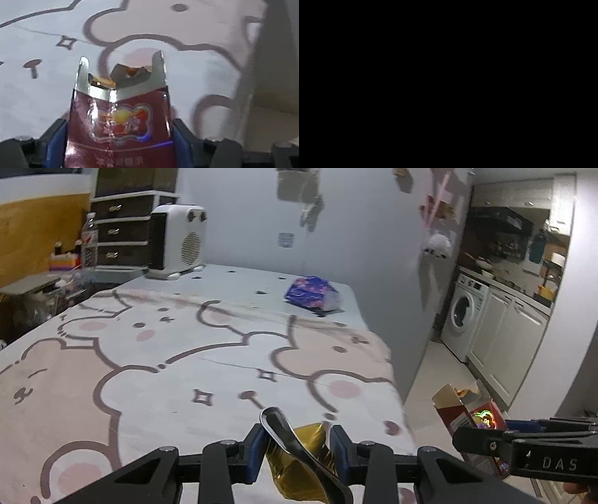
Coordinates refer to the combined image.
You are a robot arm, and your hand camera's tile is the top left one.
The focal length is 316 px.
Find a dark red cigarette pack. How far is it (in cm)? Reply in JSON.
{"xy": [119, 144], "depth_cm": 12.2}
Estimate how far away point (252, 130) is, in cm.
112.8
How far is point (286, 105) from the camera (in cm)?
115.1
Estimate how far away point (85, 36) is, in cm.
40.6
